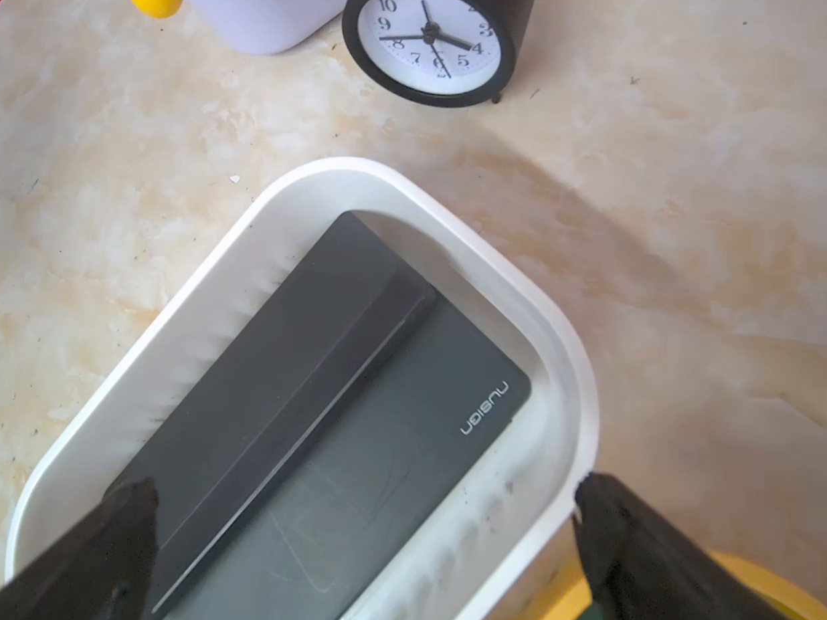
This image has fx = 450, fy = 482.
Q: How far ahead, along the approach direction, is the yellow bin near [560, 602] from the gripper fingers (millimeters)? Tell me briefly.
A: About 18 millimeters.
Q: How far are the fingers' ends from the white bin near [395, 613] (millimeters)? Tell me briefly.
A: My estimate: 150 millimeters.
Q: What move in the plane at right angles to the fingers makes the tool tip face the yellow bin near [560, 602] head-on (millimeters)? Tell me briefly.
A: 60 millimeters right and 62 millimeters down, then it's aligned.
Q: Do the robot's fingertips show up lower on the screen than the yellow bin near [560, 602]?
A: No.
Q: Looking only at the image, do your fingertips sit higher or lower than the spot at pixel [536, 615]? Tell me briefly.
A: In the image, the fingertips appear higher than the spot at pixel [536, 615].
